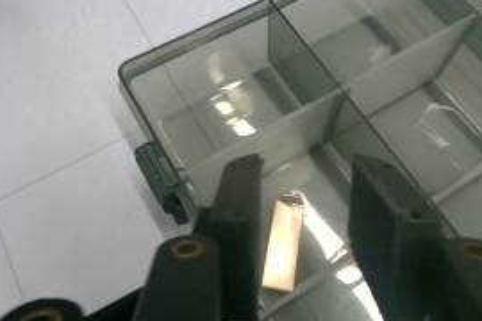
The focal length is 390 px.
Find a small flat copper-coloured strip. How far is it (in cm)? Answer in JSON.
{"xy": [282, 245], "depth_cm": 14.9}
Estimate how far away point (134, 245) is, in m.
0.15
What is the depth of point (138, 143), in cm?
17.2
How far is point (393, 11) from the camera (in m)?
0.20
